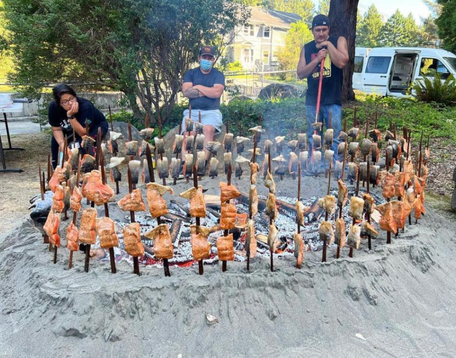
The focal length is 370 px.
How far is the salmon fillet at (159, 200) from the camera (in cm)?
211.3
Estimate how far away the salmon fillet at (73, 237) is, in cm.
220.9
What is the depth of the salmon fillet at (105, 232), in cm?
208.0
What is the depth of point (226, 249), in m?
2.18
